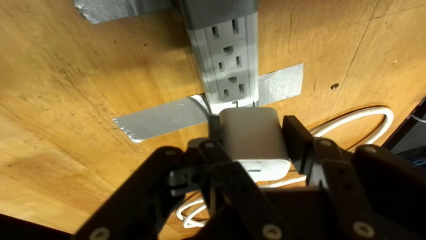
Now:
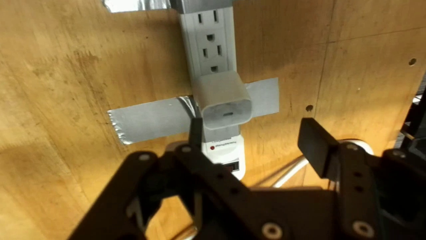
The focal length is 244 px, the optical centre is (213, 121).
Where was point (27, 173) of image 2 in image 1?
[45, 174]
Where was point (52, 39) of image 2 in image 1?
[29, 62]
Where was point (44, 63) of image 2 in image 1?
[28, 87]
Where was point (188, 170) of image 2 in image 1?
on the gripper
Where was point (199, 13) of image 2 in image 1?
[213, 26]
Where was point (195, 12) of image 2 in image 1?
[209, 26]
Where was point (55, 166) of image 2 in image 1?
[71, 166]
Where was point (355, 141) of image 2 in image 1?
[376, 108]
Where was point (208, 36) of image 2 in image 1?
[225, 49]
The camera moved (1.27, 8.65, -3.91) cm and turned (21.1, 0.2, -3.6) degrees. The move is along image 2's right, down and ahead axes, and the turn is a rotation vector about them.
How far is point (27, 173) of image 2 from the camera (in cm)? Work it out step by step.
In image 1: (45, 174)
Lens distortion: small
Without the rotation = (45, 174) rotated by (-21.1, -0.2, 3.6) degrees = (10, 268)
Disparity in y = 268 - 173 = 95 px
Pixels from centre = 268 - 121 = 147 px
Depth = (focal length × move down - pixels from centre × move ahead) / disparity = (244 × 8.65 - 147 × (-3.91)) / 95 = (2110.6 - (-574.77)) / 95 = 2685.37 / 95 = 28.3 cm
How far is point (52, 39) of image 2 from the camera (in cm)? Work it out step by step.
In image 1: (29, 62)
Lens distortion: small
Without the rotation = (29, 62) rotated by (-21.1, -0.2, 3.6) degrees = (34, 142)
Disparity in y = 142 - 39 = 103 px
Pixels from centre = 142 - 121 = 21 px
Depth = (focal length × move down - pixels from centre × move ahead) / disparity = (244 × 8.65 - 21 × (-3.91)) / 103 = (2110.6 - (-82.11)) / 103 = 2192.71 / 103 = 21.3 cm
